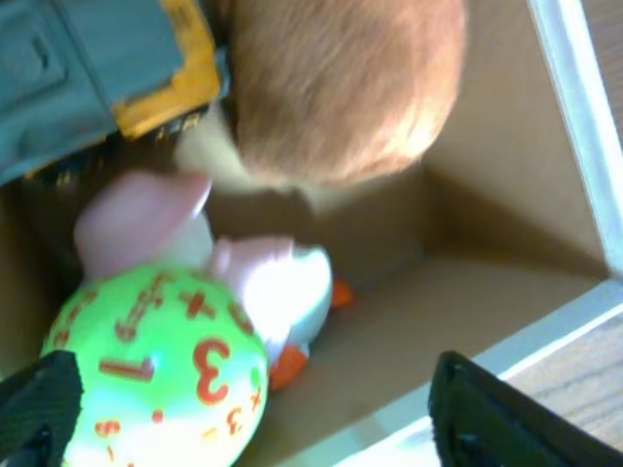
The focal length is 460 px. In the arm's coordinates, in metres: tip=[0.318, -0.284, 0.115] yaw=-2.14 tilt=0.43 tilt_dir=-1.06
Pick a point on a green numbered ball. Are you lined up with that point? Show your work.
Green numbered ball: pixel (155, 328)
Spot straight below the gripper: (222, 333)
Offset right in the picture ~ -0.017 m
Offset up in the picture ~ 0.003 m
Picture right, in the arm's axes = (cos(yaw), sin(yaw)) = (cos(-2.14), sin(-2.14)) = (-0.539, -0.842)
Picture up, in the arm's axes = (-sin(yaw), cos(yaw)) = (0.842, -0.539)
Move = offset right * picture right + offset up * picture up = -0.017 * (-0.539, -0.842) + 0.003 * (0.842, -0.539) = (0.012, 0.013) m
Target = tip + move = (0.318, -0.284) + (0.012, 0.013) = (0.330, -0.271) m
Distance to move = sqrt(0.012**2 + 0.013**2) = 0.018 m
Lined up (within 0.02 m)? 0.018 < 0.02, so yes
